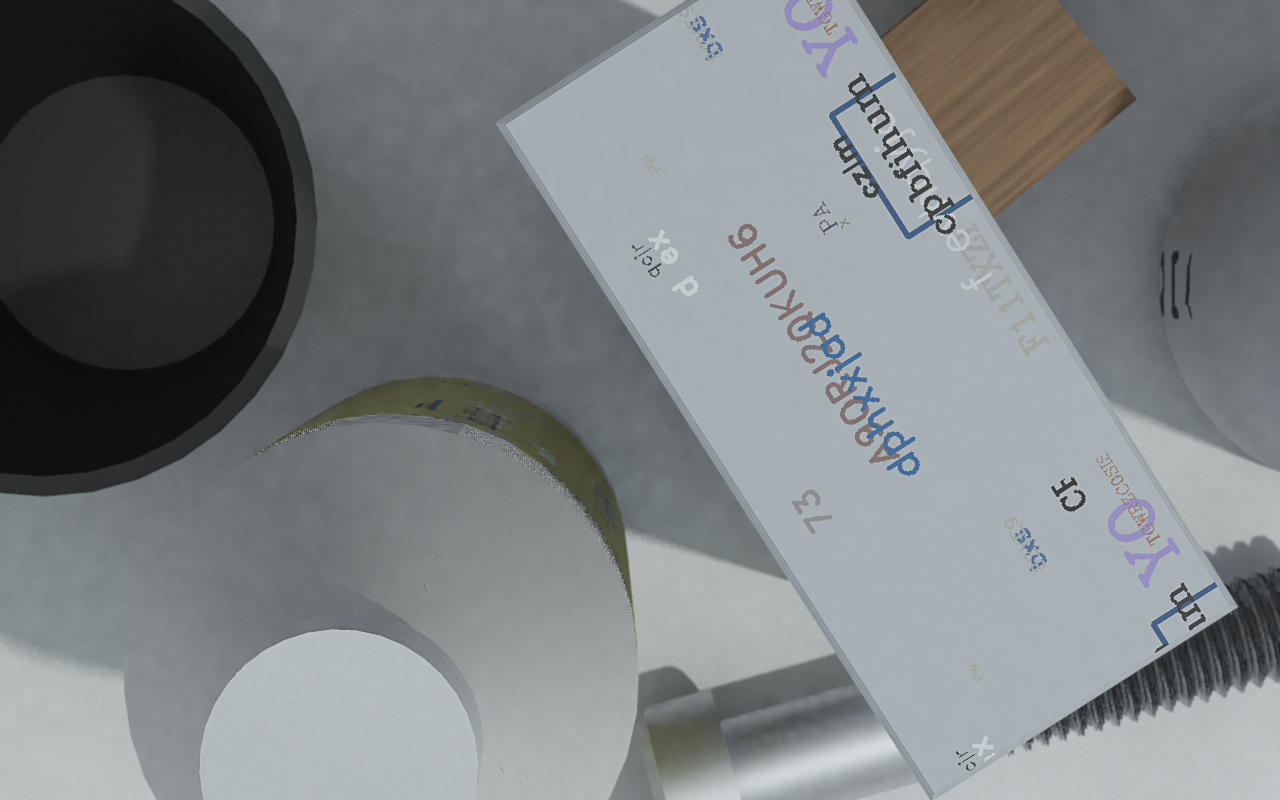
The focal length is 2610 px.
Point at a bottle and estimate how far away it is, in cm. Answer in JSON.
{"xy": [393, 611], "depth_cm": 30.3}
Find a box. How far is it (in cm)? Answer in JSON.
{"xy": [869, 371], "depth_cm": 28.3}
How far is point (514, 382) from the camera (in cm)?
46.5
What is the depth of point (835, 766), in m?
0.444
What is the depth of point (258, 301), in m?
0.444
